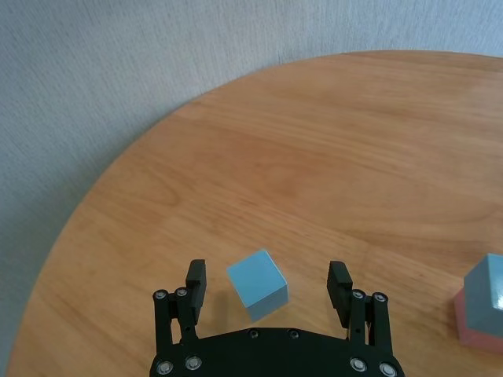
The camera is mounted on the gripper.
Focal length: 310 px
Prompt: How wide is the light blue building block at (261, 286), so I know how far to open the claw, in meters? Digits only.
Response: 0.030

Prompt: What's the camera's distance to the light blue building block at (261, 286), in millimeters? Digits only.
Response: 194

